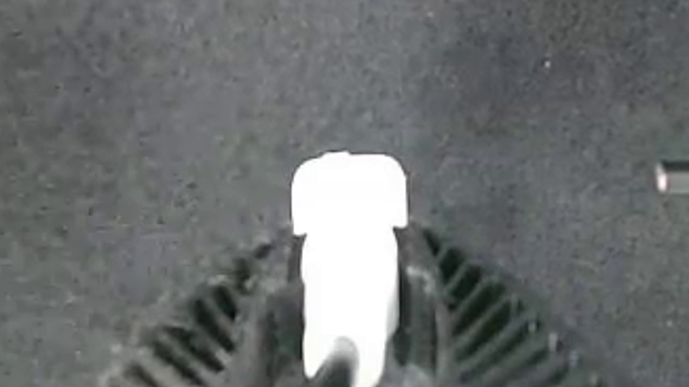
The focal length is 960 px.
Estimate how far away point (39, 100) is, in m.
0.157
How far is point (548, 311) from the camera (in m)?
0.105
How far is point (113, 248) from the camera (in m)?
0.163
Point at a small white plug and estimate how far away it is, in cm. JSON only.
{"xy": [349, 199], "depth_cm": 12.3}
